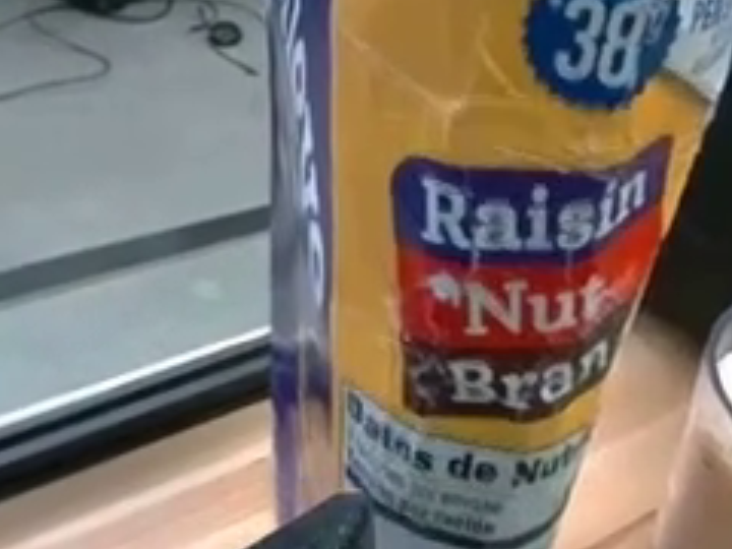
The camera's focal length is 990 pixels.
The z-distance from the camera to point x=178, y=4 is 2467 mm.
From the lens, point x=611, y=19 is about 74 mm away.
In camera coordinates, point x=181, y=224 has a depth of 1862 mm.
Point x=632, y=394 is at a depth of 463 mm.
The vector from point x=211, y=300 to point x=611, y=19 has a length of 1657 mm.
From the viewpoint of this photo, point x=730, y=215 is 451 mm away.
